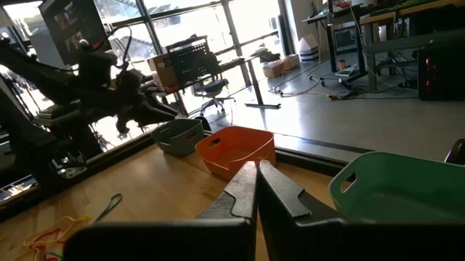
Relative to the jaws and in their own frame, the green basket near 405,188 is 187 millimetres to the right, 104 millimetres down and 136 millimetres forward.
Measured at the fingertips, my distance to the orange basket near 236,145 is 408 millimetres.
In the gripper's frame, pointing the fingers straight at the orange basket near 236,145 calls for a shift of 13 millimetres to the left and 155 millimetres down.
